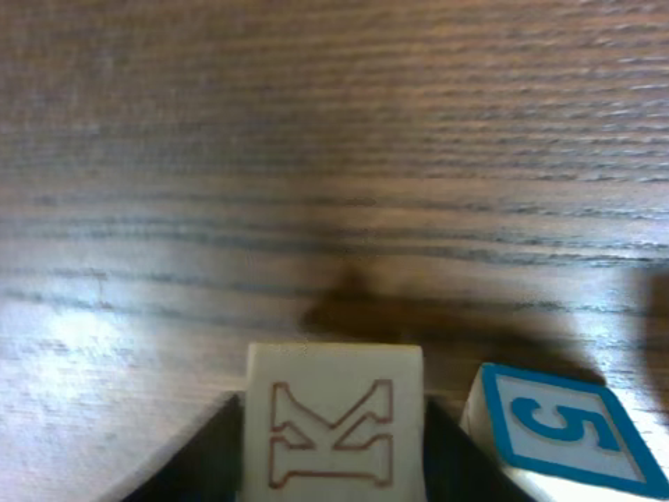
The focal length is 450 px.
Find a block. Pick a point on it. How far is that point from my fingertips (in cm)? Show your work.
Where the fingertips would meet: pixel (329, 415), depth ~ 9.5 cm
Block: pixel (336, 392), depth ~ 8.6 cm
Ahead = object depth - fingertip depth = 8.6 - 9.5 = -0.9 cm
Right of the fingertips ~ 0.1 cm
Down from the fingertips ~ -0.8 cm
Straight-line distance = sqrt(ahead**2 + right**2 + down**2) = sqrt((-0.9)**2 + 0.1**2 + (-0.8)**2) = 1.2 cm
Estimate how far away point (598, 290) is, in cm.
9.4
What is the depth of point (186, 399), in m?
0.125
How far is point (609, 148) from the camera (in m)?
0.083
